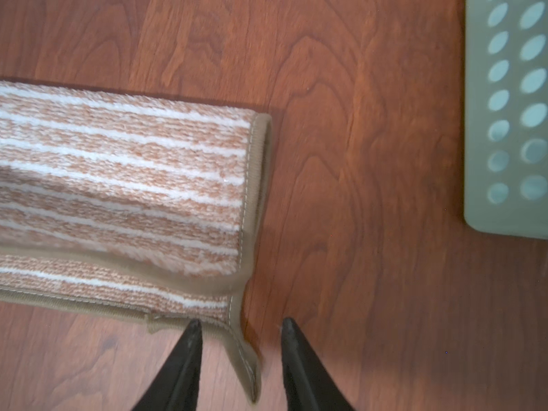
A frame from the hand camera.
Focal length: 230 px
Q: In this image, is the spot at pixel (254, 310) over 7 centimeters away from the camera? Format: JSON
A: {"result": true}
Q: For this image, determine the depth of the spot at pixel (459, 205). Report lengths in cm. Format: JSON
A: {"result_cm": 14.6}
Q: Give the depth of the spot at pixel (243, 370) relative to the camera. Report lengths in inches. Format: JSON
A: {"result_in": 5.0}
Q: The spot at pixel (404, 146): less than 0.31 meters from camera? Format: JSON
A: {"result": true}
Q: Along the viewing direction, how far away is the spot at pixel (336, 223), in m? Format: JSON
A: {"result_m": 0.142}
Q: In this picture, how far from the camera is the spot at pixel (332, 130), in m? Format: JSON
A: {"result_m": 0.148}
